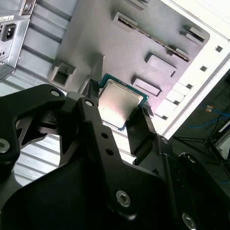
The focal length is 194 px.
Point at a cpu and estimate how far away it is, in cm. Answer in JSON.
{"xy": [121, 103], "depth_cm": 15.8}
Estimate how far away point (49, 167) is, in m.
0.48
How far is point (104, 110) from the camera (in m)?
0.16
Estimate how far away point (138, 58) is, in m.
0.34
